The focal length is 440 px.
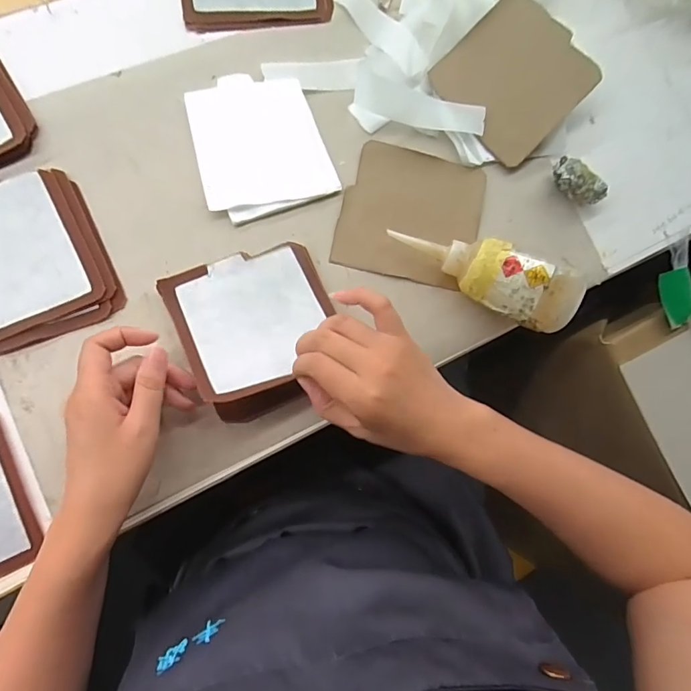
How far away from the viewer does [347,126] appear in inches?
16.50

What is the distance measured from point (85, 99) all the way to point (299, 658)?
0.46 metres

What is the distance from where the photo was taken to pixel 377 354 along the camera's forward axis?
299 mm

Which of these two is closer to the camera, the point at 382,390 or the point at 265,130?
the point at 382,390

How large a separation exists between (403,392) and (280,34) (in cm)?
36.3

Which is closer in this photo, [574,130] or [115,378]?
[115,378]

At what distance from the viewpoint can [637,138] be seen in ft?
1.51

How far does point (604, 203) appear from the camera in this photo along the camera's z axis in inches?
17.35

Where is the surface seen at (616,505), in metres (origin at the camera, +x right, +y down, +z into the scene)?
(0.202, 0.119, 0.328)

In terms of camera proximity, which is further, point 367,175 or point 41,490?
point 367,175

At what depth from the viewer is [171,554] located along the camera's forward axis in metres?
0.50

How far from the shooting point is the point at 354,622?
243 millimetres

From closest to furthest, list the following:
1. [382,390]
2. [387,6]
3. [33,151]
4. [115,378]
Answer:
[382,390], [115,378], [33,151], [387,6]

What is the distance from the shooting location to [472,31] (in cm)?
42.9

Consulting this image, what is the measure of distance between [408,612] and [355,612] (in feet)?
0.10

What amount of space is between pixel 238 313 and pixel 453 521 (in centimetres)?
34.2

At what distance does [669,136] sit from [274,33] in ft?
1.38

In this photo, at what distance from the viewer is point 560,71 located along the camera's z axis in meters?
0.43

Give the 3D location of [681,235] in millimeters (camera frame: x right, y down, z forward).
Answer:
(340, -111, 446)

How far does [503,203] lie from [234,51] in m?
0.29

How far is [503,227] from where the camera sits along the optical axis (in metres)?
0.43

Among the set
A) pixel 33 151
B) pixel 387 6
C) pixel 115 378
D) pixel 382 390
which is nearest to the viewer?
pixel 382 390

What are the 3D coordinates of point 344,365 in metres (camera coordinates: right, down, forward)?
(-0.001, 0.013, 0.298)
